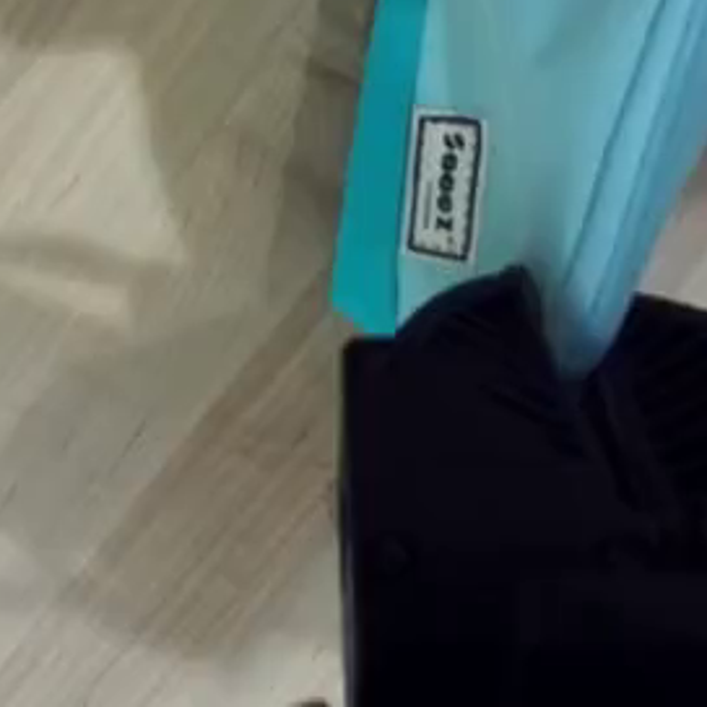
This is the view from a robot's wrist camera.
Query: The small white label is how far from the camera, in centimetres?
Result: 19.9cm
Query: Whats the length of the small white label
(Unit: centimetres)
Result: 3.0cm
